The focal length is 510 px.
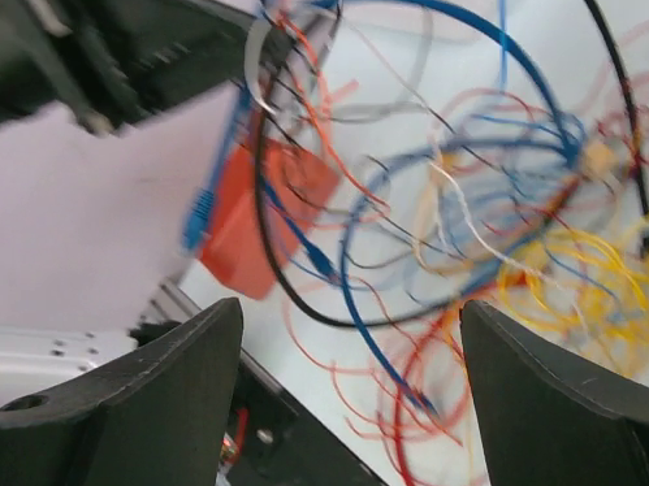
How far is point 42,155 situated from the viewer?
69.8 centimetres

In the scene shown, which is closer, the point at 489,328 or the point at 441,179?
the point at 489,328

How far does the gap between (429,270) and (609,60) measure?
0.867ft

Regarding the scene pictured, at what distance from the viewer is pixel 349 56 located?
77.7 cm

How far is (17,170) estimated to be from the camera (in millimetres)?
687

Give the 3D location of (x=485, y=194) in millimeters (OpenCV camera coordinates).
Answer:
(161, -49, 499)

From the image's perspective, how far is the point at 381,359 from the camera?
481 millimetres

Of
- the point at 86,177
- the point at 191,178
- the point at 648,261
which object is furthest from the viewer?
the point at 191,178

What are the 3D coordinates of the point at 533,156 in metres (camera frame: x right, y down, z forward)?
(0.202, -0.083, 0.479)

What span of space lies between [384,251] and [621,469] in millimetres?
499

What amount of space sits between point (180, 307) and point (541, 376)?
74.1 cm

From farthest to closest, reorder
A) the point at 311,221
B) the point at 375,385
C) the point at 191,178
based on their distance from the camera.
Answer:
the point at 191,178
the point at 311,221
the point at 375,385

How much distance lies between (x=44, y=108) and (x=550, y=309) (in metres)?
0.374

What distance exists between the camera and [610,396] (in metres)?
0.074

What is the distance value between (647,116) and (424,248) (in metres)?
0.232

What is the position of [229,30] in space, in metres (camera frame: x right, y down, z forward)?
(-0.045, -0.101, 0.245)

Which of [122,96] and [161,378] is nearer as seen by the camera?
[161,378]

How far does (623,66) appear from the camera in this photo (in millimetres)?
454

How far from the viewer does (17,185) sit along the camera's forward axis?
69.1 cm

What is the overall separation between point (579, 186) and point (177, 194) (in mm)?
596

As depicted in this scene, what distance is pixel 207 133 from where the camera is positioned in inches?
32.11

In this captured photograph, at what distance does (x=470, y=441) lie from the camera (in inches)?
15.86

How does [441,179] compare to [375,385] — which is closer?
[375,385]
